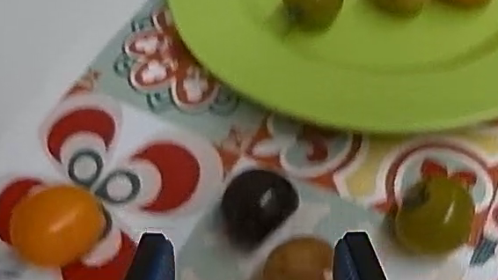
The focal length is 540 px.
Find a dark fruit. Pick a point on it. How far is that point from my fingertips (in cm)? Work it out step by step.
Where the fingertips would meet: pixel (258, 250), depth ≈ 12.9 cm
Dark fruit: pixel (257, 200), depth ≈ 18.5 cm
Ahead = object depth − fingertip depth = 18.5 − 12.9 = 5.6 cm
Right of the fingertips ≈ 0.0 cm
Down from the fingertips ≈ -0.2 cm
Total distance = √(ahead² + right² + down²) = √(5.6² + 0.0² + (-0.2)²) = 5.6 cm
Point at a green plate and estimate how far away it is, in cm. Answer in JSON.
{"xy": [443, 69], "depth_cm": 21.8}
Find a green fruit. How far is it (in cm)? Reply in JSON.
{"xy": [433, 219], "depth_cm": 16.7}
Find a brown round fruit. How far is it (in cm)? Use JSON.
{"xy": [296, 275], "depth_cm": 16.2}
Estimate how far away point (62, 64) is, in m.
0.272
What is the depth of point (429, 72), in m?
0.215
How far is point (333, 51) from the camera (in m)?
0.237
